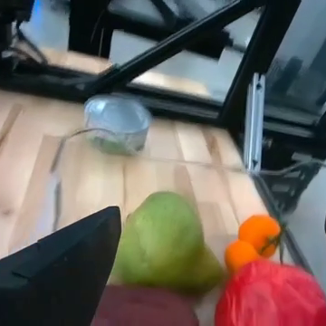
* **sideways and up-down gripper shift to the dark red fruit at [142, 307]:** Left 4.4 centimeters, down 8.6 centimeters.
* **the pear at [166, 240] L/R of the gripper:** Left.
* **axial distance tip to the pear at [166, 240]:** 8.5 centimeters.
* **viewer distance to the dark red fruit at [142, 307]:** 17.7 centimeters.
